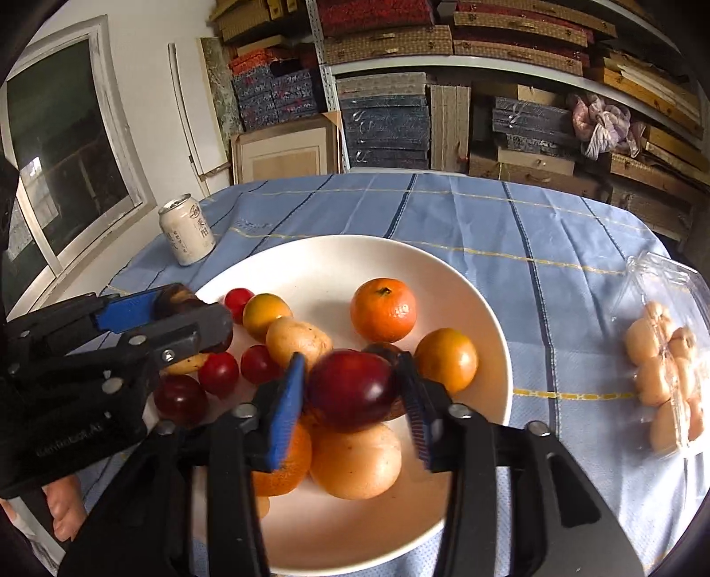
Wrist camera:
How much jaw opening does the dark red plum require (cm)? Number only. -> 3.6
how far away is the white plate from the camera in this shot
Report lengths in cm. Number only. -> 24.4
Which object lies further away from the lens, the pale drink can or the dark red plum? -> pale drink can
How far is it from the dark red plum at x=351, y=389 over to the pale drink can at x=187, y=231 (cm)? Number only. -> 31.9
